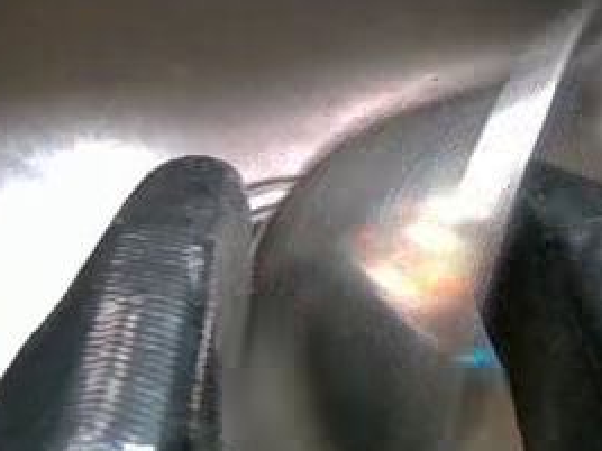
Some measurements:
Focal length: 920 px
Operator: Depth estimate for pixel 187,337, please.
Robot: 0.065 m
Operator: Depth to pixel 515,254, please.
Robot: 0.083 m
Operator: Is pixel 207,339 more remote from the camera than pixel 61,187?
Robot: Nope
Operator: How far apart are pixel 207,339 and pixel 55,313 in real space, point to point?
Robot: 0.013 m
Operator: What depth would a depth sensor at the camera report for pixel 1,12?
Robot: 0.413 m
Operator: Please report the distance between the lens and pixel 99,133.
Robot: 0.386 m
Operator: How far from the camera would you say pixel 55,313 is?
Robot: 0.070 m
Operator: What distance separates pixel 1,12 from pixel 99,133?
Robot: 0.086 m
